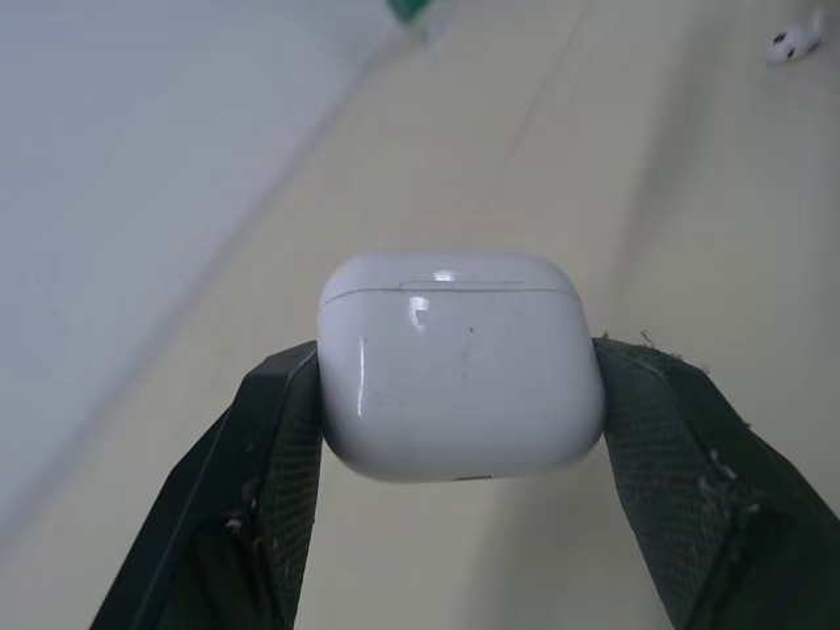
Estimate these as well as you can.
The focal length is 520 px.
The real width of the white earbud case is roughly 4.9 centimeters.
